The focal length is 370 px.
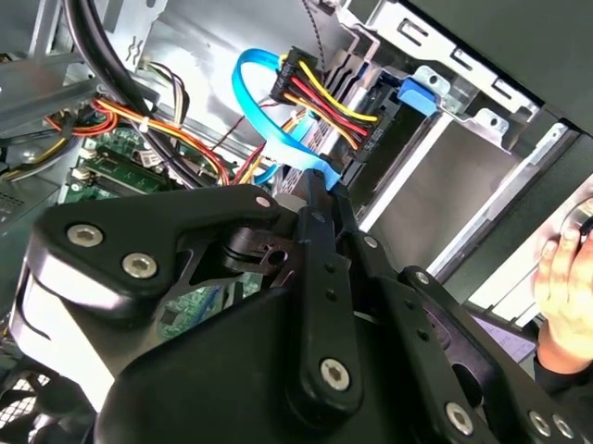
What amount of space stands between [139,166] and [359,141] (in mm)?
215

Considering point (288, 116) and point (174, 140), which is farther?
point (288, 116)

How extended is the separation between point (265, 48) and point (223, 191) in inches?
8.82

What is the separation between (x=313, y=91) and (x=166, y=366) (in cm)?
13.2

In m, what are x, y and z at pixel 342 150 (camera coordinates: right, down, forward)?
(0.023, -0.034, 0.180)

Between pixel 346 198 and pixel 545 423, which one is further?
pixel 346 198

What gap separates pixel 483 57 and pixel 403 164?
0.183 ft

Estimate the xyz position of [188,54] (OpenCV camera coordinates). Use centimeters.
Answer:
(-8.6, -13.3, 29.2)

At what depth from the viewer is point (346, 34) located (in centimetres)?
28.6

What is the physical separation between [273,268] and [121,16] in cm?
20.7

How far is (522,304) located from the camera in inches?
16.97

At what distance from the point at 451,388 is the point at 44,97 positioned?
255mm

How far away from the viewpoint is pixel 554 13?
0.132 meters

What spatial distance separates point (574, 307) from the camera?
0.364 m

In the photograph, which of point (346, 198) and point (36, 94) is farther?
point (36, 94)

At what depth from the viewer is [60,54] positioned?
21.0 centimetres

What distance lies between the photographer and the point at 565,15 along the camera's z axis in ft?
0.435

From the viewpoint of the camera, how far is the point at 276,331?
0.256 feet

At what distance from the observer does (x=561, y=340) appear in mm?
409

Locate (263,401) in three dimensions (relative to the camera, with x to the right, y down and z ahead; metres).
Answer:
(-0.006, 0.031, 0.063)

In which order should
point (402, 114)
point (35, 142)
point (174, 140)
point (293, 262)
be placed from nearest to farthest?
point (293, 262)
point (402, 114)
point (174, 140)
point (35, 142)

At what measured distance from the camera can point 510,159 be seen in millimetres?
191

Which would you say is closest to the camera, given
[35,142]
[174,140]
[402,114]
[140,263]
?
[140,263]
